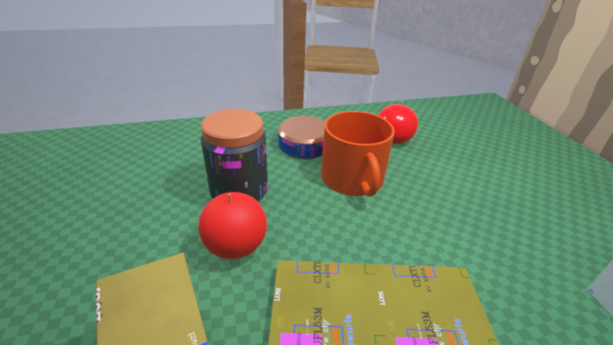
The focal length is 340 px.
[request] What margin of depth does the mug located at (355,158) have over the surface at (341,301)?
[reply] Roughly 108 millimetres.
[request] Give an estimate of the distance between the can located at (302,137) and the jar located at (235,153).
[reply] Straight line: 154 millimetres.
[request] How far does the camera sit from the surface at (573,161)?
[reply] Roughly 551 millimetres.
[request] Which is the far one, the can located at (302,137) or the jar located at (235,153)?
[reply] That's the can.
